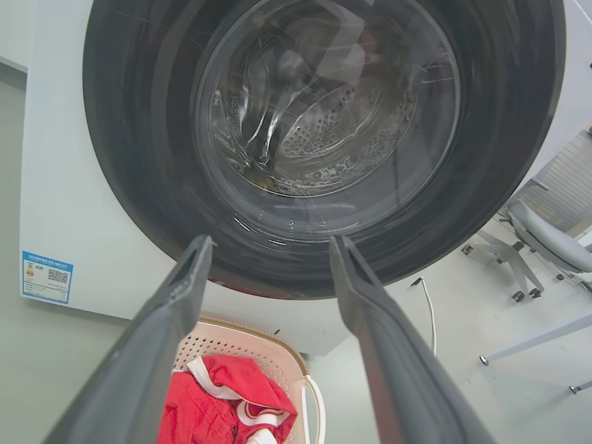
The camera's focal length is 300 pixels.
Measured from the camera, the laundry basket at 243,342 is 513 millimeters away.
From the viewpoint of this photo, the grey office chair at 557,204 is 2173 millimeters away.
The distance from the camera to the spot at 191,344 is 494 millimeters.
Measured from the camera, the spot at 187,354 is 498 millimeters away.
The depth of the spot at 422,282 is 1313 millimeters.
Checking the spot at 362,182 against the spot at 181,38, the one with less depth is the spot at 181,38.
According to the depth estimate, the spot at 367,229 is 435 millimeters from the camera.
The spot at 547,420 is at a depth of 1074 millimeters.
